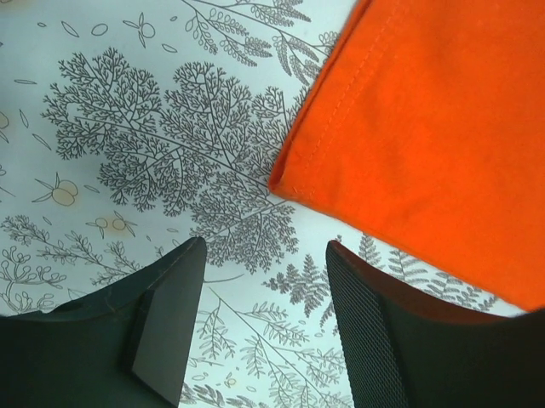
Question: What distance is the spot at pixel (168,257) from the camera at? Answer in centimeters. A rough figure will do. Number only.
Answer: 12

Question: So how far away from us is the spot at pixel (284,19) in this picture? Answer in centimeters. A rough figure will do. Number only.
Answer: 14

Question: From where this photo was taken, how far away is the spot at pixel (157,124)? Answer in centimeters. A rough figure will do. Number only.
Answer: 16

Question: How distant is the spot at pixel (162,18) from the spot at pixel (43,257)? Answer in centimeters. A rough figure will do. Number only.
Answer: 14

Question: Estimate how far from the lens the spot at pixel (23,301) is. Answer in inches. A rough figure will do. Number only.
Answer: 8

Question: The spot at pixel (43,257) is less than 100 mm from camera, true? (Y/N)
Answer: N

